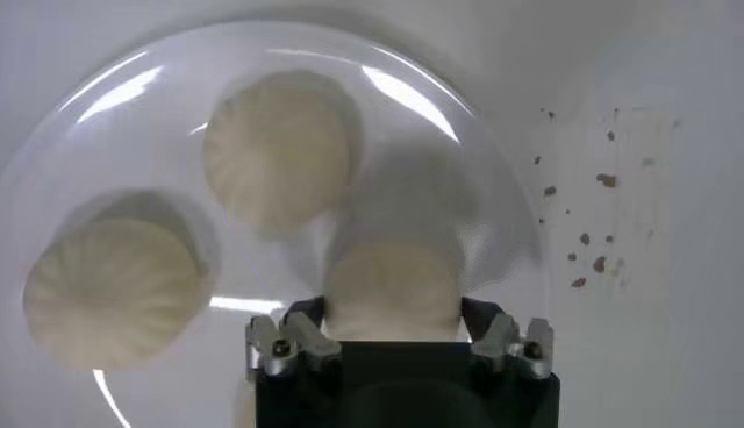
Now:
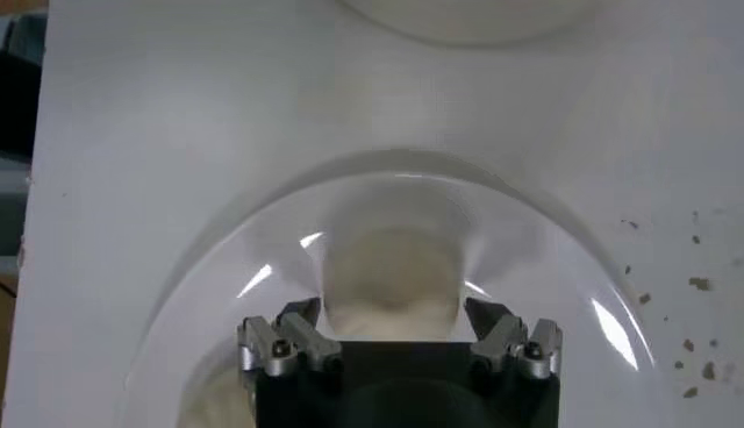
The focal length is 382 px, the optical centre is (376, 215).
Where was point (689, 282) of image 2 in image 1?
[597, 178]
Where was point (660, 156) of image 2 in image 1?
[588, 45]
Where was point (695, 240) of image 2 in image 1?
[610, 136]
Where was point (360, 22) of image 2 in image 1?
out of view
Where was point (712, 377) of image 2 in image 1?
[602, 270]
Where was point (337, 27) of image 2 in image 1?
out of view
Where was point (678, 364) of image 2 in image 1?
[571, 256]
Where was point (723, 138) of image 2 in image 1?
[656, 32]
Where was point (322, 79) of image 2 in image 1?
out of view
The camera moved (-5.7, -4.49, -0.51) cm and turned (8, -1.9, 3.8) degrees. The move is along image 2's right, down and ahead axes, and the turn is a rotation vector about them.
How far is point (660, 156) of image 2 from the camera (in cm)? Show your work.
Same point in image 1: (588, 45)
Lens distortion: small
Without the rotation = (588, 45) rotated by (-8, 1.9, -3.8) degrees = (583, 90)
Parallax in x = 583 − 660 = -77 px
Pixels from centre = 583 − 376 = 207 px
Depth = (focal length × move right − pixels from centre × move ahead) / parallax = (382 × (-5.7) − 207 × (-0.51)) / (-77) = (-2177.4 − (-105.57)) / (-77) = -2071.83 / (-77) = 26.9 cm
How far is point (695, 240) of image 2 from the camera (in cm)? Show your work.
Same point in image 1: (610, 136)
Lens distortion: small
Without the rotation = (610, 136) rotated by (-8, 1.9, -3.8) degrees = (618, 174)
Parallax in x = 618 − 695 = -77 px
Pixels from centre = 618 − 376 = 242 px
Depth = (focal length × move right − pixels from centre × move ahead) / parallax = (382 × (-5.7) − 242 × (-0.51)) / (-77) = (-2177.4 − (-123.42)) / (-77) = -2053.98 / (-77) = 26.7 cm
